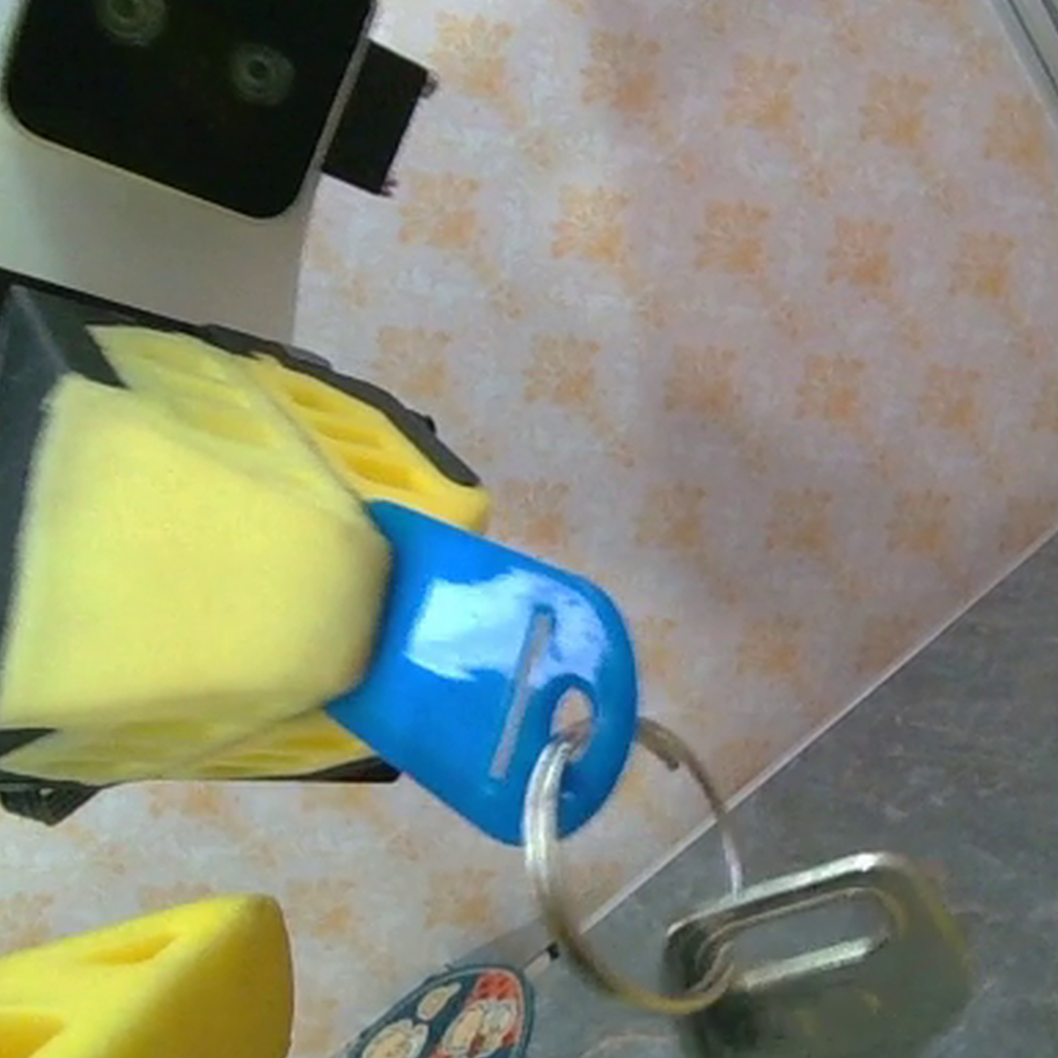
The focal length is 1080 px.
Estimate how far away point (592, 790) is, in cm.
8.1
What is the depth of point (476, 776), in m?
0.088
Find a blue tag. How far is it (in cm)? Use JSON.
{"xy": [476, 677], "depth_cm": 9.0}
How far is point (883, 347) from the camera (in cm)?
75.7
